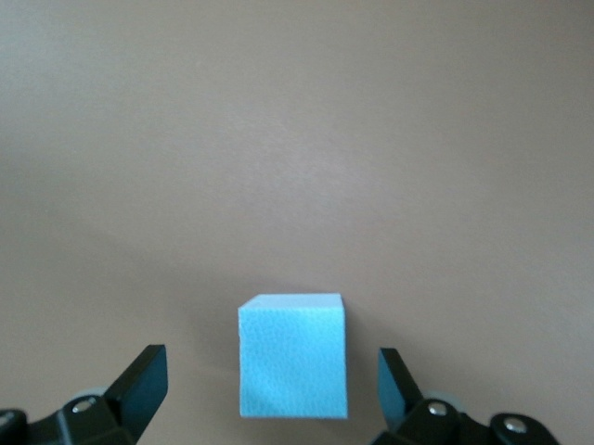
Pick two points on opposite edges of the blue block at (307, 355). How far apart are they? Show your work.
True size ~ 5.4 cm
Edges: (239, 357), (345, 355)
Size in pixels = sqrt((345 - 239)**2 + (357 - 355)**2) = 106 px
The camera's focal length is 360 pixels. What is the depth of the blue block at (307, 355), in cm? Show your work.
Depth = focal length * true size / size in pixels = 360 * 5.4 / 106 = 18.3 cm
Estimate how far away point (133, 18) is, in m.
0.284
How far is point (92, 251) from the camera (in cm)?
27.1
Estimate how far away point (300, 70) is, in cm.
27.0
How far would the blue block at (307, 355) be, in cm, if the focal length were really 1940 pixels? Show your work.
Depth = focal length * true size / size in pixels = 1940 * 5.4 / 106 = 98.8 cm
